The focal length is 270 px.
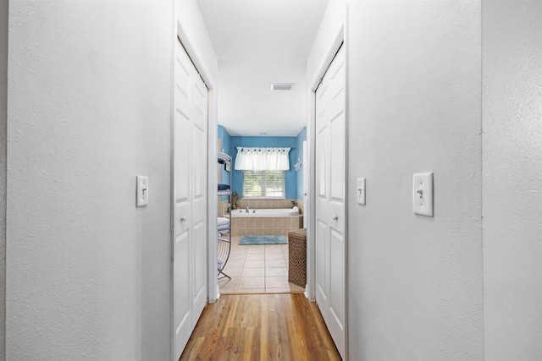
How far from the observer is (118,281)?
0.90 metres

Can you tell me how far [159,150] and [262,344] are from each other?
4.67 feet

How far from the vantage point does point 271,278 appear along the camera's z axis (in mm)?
3076

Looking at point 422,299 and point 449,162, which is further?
point 422,299

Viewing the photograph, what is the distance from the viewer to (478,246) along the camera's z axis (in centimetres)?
57

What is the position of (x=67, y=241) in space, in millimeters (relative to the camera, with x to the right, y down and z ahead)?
(-497, 149, 661)

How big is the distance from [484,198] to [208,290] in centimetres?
229

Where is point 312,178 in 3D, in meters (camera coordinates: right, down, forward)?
(0.38, -0.02, 2.53)

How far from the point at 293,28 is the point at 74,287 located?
2.20 m

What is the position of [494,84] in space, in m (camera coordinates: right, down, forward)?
(0.45, -0.19, 0.54)

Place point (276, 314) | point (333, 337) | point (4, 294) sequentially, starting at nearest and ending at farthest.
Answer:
point (4, 294) < point (333, 337) < point (276, 314)

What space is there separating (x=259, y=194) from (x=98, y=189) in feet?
20.9

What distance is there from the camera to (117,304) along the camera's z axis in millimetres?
895

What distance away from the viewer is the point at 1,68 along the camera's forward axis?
0.48 meters

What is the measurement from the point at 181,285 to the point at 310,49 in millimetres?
2227

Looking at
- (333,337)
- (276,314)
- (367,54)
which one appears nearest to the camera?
(367,54)

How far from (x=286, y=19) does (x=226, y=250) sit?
11.2ft

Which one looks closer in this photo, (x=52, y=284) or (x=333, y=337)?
(x=52, y=284)

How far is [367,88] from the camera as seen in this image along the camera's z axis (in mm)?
1191

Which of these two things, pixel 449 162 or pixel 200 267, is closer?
pixel 449 162

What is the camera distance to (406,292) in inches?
33.7

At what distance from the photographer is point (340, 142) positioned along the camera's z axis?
1.67 m

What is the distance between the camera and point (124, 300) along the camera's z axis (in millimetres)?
939
